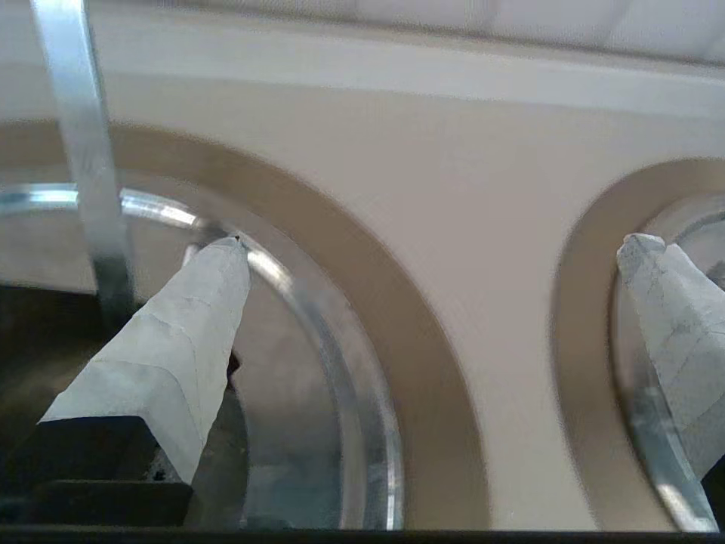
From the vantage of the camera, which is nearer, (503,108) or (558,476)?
(558,476)

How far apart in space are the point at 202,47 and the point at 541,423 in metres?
0.244

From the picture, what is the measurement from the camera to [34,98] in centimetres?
24.4

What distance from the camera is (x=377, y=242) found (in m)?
0.231

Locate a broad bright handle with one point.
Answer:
(85, 150)

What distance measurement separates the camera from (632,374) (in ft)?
0.699

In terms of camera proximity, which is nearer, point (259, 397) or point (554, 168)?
point (259, 397)

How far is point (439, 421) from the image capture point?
191 mm

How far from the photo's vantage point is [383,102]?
280 mm

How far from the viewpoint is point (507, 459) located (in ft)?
0.620

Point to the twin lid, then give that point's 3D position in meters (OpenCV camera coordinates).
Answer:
(286, 422), at (-0.028, 0.056, 0.182)

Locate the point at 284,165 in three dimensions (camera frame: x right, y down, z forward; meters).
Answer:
(-0.038, -0.053, 0.248)

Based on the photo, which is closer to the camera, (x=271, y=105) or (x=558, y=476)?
(x=558, y=476)

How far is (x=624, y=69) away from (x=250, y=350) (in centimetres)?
27.1

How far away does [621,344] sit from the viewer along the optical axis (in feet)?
0.726

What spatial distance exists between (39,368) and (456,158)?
0.212 m

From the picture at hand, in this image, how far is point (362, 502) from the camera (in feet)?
0.555

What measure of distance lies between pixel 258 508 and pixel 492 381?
10.4 centimetres

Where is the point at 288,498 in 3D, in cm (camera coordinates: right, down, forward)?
(-2.5, 7.7, 16.8)
